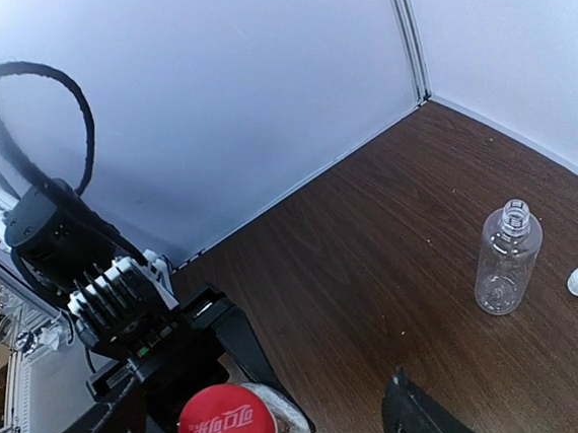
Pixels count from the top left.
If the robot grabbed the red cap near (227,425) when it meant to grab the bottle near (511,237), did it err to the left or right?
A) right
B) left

B) left

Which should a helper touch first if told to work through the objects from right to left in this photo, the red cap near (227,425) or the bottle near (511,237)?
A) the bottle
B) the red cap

A) the bottle

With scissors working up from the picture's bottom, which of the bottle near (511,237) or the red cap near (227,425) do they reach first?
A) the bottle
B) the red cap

B) the red cap

